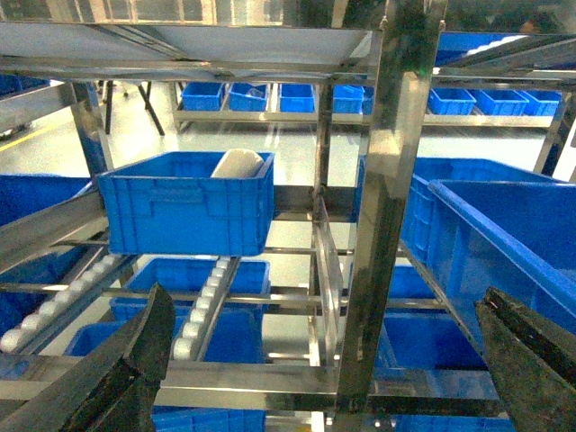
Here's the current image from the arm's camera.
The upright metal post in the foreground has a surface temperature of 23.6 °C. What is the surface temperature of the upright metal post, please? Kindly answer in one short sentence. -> The post's surface temperature is 23.6 °C.
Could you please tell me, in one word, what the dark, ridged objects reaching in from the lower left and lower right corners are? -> Fingers
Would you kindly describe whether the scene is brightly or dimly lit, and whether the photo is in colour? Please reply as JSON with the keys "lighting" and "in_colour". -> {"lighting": "bright", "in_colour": true}
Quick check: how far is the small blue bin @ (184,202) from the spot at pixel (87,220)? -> approximately 48.3 centimetres
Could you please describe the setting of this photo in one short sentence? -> It shows a metal rack holding storage containers, with more containers in the background.
